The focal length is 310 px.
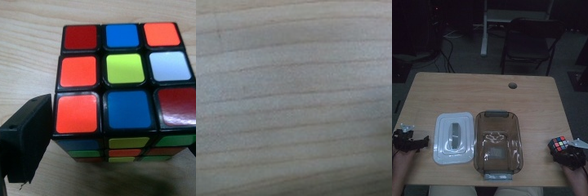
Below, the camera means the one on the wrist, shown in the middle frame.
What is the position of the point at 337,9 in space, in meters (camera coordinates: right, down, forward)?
(0.016, -0.033, 0.120)

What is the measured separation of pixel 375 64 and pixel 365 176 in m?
0.038

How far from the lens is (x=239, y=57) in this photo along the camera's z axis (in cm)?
10.6

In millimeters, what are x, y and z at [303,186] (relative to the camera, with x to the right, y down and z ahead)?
(2, 26, 95)

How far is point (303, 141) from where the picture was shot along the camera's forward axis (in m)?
0.100

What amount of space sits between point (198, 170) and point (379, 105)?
2.41 inches

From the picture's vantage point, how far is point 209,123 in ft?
0.315

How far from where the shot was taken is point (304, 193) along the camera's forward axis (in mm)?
95

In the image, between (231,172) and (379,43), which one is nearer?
(231,172)

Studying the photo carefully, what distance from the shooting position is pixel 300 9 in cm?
11.7

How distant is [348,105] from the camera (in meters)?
0.107

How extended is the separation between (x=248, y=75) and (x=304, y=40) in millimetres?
24

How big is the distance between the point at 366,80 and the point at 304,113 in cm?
2.5

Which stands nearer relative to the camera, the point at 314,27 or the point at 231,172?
the point at 231,172

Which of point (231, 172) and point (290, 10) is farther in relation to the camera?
point (290, 10)

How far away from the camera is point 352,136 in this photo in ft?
0.340

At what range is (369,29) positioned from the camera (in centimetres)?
11.9

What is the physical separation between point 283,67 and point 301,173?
0.035m

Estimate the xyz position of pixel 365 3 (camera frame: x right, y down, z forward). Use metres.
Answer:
(0.026, -0.036, 0.123)

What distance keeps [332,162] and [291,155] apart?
12 mm

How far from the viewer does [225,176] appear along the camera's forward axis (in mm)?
92
